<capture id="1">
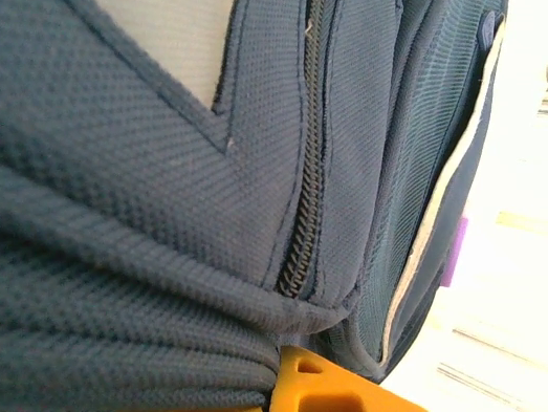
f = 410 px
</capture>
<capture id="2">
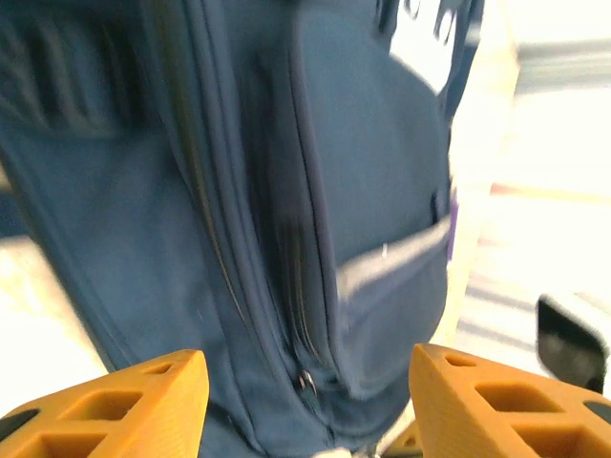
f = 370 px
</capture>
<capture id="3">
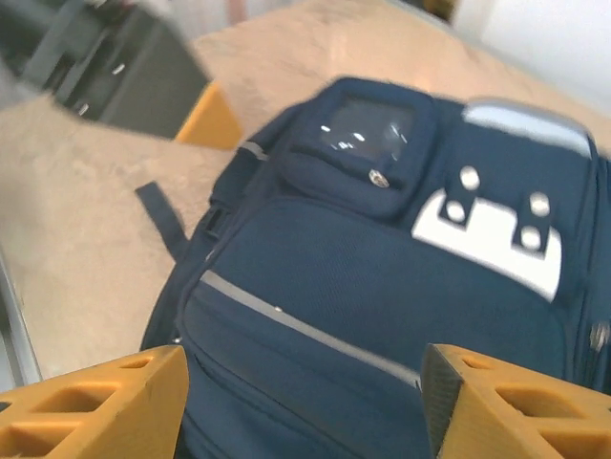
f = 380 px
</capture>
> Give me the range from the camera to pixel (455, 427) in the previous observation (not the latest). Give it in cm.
6.7 centimeters
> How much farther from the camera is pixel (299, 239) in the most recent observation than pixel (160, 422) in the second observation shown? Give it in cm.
22.4 centimeters
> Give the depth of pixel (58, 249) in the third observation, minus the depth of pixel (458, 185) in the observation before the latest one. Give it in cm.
-19.3 centimeters
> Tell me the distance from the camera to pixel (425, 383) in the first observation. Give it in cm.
64.1 centimeters
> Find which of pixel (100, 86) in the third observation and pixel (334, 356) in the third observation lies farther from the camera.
pixel (334, 356) in the third observation
